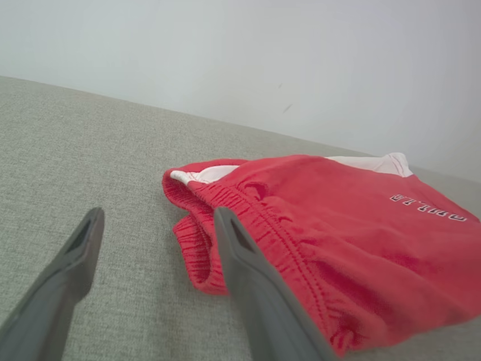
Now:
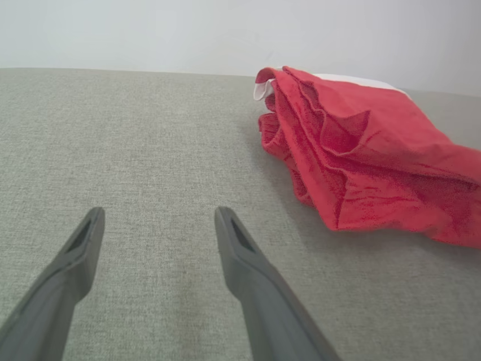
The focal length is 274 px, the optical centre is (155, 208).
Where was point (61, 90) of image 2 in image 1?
[55, 126]
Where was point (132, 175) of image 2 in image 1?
[136, 296]
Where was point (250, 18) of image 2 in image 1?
[277, 67]
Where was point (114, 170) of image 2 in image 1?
[112, 284]
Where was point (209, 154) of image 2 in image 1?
hidden
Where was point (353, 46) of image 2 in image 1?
[375, 114]
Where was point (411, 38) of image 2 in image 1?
[433, 117]
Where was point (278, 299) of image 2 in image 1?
on the gripper
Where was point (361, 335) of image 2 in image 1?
out of view
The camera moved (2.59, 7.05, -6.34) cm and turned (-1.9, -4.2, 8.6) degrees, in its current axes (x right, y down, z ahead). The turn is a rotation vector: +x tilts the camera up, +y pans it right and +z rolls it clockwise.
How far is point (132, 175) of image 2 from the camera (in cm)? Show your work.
In image 1: (136, 296)
Lens distortion: small
With the camera's turn undone = (136, 296) rotated by (1.9, 4.2, -8.6) degrees = (169, 286)
Parallax in y = 286 - 175 = 111 px
Pixels from centre = 286 - 208 = 78 px
Depth = (focal length × move down - pixels from centre × move ahead) / parallax = (274 × 7.05 - 78 × (-6.34)) / 111 = (1931.7 - (-494.52)) / 111 = 2426.22 / 111 = 21.9 cm
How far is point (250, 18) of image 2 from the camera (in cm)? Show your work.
In image 1: (277, 67)
Lens distortion: too large to triangulate
Depth by eye ≈ 52.1 cm
